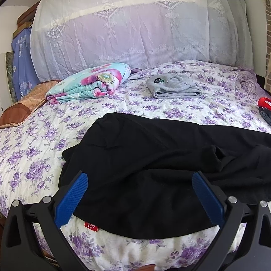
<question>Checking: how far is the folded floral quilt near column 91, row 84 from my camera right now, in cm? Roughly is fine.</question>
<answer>56 centimetres</answer>
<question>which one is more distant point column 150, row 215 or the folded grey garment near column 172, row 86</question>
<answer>the folded grey garment near column 172, row 86</answer>
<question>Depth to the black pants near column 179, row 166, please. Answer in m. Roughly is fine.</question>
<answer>0.19 metres</answer>
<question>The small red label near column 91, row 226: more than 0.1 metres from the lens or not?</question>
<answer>yep</answer>
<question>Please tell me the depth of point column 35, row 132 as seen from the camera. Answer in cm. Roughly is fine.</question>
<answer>36 centimetres</answer>
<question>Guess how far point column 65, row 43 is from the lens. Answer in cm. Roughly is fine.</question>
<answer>71 centimetres</answer>
